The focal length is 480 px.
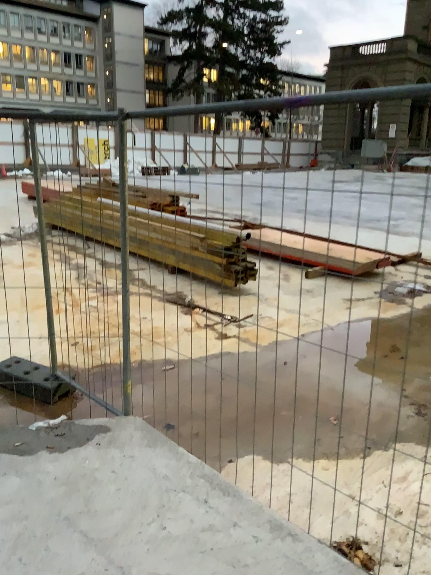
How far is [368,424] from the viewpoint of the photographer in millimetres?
3051

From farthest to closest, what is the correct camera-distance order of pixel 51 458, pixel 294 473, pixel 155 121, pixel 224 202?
pixel 294 473 > pixel 51 458 > pixel 155 121 > pixel 224 202

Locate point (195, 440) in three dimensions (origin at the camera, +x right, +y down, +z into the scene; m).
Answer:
(-0.12, 0.96, 2.88)

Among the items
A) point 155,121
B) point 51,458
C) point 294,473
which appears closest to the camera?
point 155,121

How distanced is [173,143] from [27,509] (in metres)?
1.74

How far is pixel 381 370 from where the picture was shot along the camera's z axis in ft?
12.8

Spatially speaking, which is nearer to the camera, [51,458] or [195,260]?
[195,260]

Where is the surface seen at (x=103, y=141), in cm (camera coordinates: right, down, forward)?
(-61, -76, 259)

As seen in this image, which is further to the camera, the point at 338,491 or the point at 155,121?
the point at 338,491

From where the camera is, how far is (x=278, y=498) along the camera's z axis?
2.47 m

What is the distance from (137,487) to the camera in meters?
2.19

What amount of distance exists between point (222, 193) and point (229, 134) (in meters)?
0.24

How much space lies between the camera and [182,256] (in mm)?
2320

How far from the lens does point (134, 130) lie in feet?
7.71

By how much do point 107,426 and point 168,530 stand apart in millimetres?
845

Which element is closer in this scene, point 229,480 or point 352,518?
point 352,518

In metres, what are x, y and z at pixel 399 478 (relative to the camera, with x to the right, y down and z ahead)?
(1.00, 1.07, 2.58)

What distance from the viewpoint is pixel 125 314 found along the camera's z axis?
263cm

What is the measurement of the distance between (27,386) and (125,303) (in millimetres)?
1200

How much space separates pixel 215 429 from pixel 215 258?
1.29 meters

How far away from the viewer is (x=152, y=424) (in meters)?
3.23

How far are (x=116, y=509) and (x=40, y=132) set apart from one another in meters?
2.24

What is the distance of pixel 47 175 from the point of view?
120 inches
